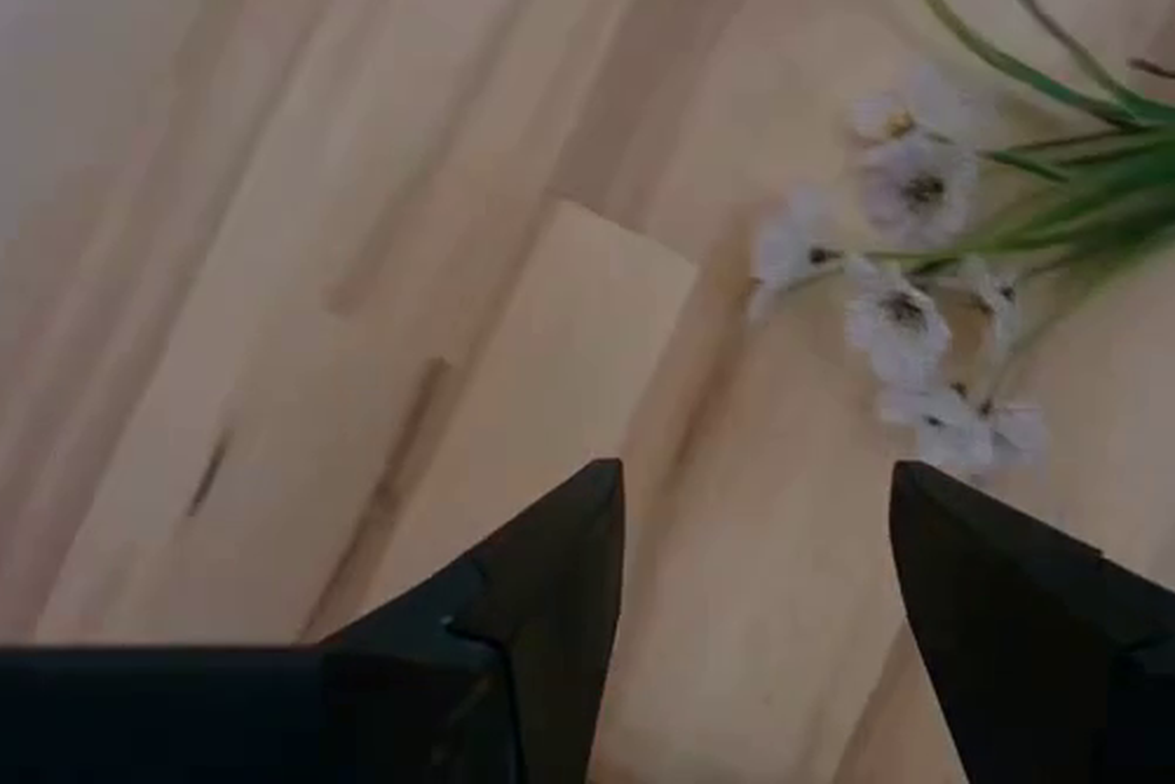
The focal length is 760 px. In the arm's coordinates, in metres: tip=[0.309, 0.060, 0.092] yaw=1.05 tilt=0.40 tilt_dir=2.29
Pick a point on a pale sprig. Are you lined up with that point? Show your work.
Pale sprig: pixel (918, 341)
Where the gripper would land: (692, 450)
Gap right in the image ~ 0.062 m
Gap up in the image ~ 0.029 m
Image right, in the arm's axes = (cos(yaw), sin(yaw)) = (cos(1.05), sin(1.05)) = (0.498, 0.867)
Image up, in the arm's axes = (-sin(yaw), cos(yaw)) = (-0.867, 0.498)
Move = gap right * image right + gap up * image up = 0.062 * (0.498, 0.867) + 0.029 * (-0.867, 0.498) = (0.006, 0.068) m
New position = tip + move = (0.309, 0.060) + (0.006, 0.068) = (0.315, 0.128) m
Distance to move = sqrt(0.006**2 + 0.068**2) = 0.068 m
Lined up (within 0.02 m)? 0.068 >= 0.02, so no
